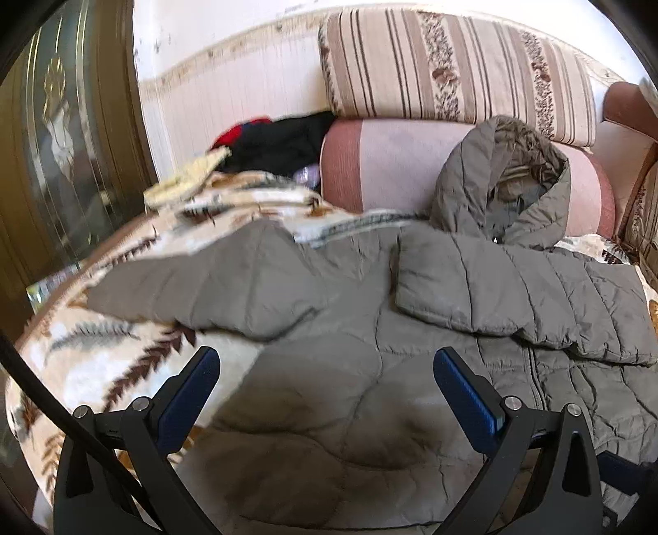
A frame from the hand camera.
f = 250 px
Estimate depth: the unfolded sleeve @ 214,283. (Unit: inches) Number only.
10.1

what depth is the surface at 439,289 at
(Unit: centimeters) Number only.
21.4

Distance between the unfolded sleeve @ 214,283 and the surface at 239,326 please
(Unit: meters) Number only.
0.072

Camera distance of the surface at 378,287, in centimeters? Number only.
26.6

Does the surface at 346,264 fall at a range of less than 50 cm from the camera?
yep

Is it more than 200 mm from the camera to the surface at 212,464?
nope

